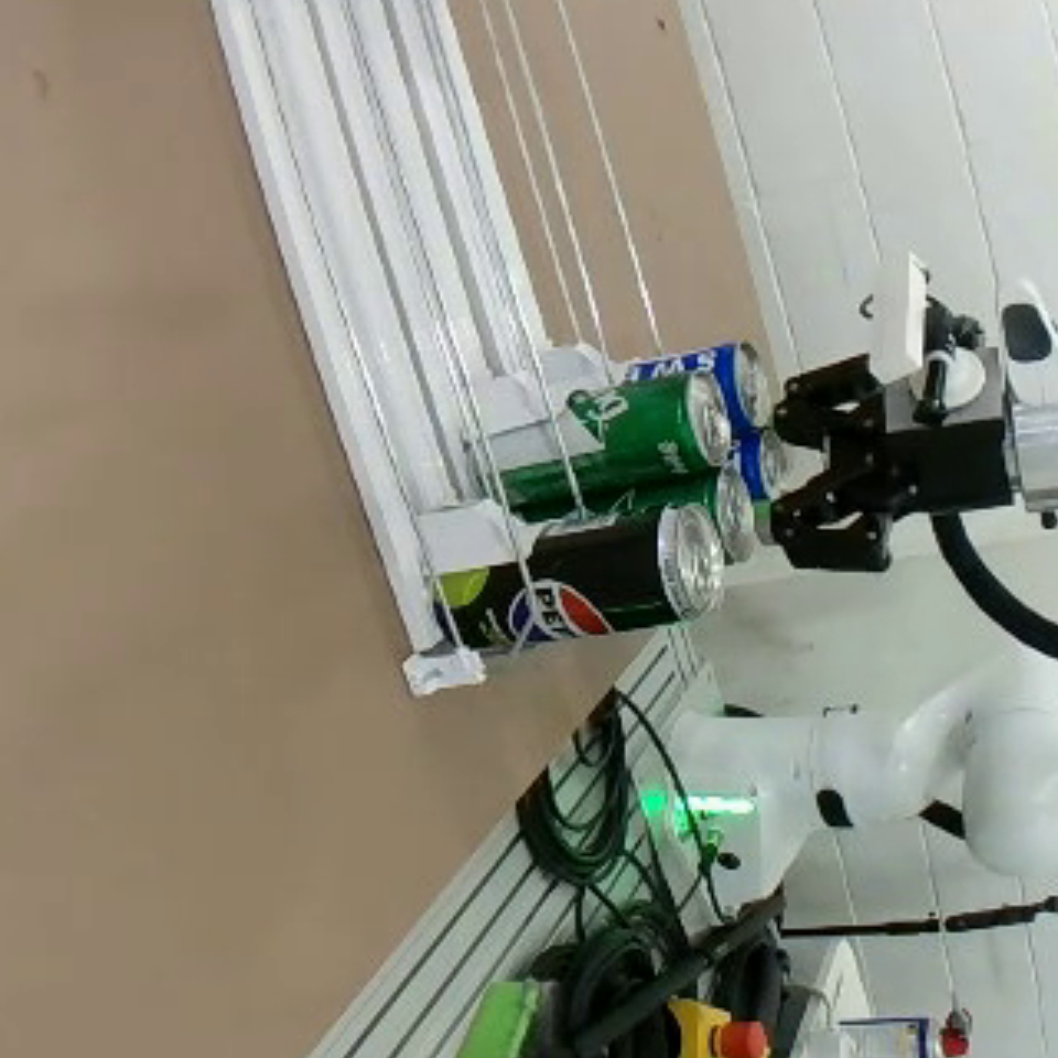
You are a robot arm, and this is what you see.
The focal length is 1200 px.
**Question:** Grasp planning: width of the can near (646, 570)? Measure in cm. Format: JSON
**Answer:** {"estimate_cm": 5}

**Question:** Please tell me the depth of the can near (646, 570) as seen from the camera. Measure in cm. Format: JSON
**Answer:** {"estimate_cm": 53}

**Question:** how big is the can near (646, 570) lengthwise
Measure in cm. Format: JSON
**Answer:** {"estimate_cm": 14}

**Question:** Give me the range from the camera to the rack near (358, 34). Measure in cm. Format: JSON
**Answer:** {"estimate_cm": 57}

